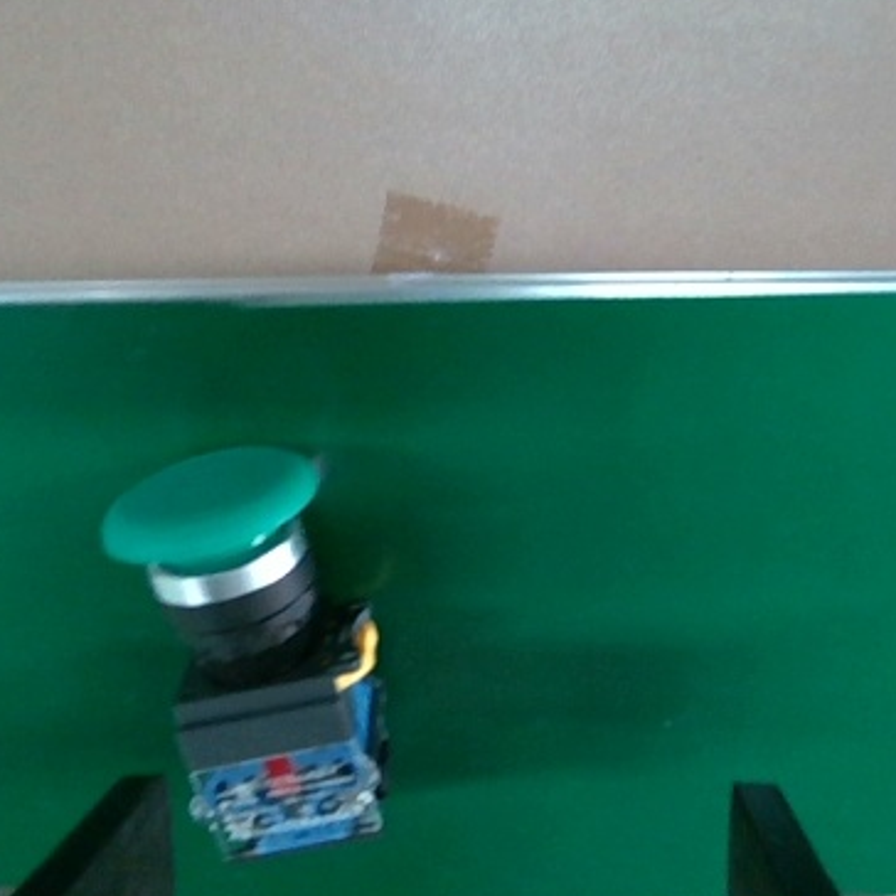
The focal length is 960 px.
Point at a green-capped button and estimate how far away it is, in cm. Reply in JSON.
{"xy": [208, 510], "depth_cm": 17.1}
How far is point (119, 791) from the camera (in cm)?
14.1
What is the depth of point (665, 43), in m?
0.234
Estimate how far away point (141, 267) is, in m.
0.244
